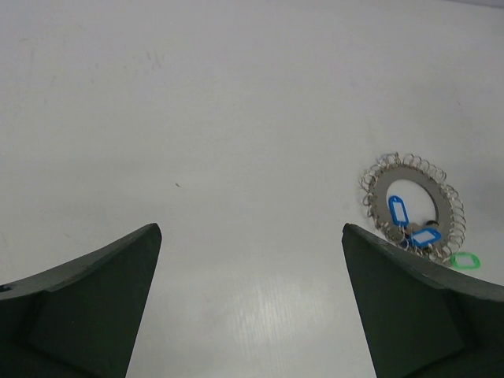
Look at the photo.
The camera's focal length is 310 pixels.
the green tag sideways correction (inches; count left as positive) = -11.6
finger-to-blue-tagged key at x=396, y=204 gap (inches) = 13.9
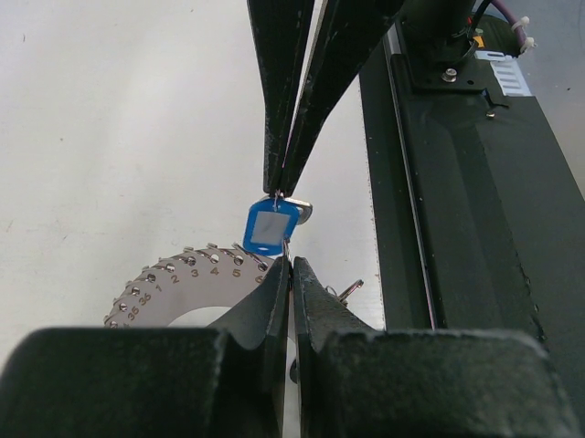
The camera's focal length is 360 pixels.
the blue tag sideways correction (inches; count left as positive) = 0.3
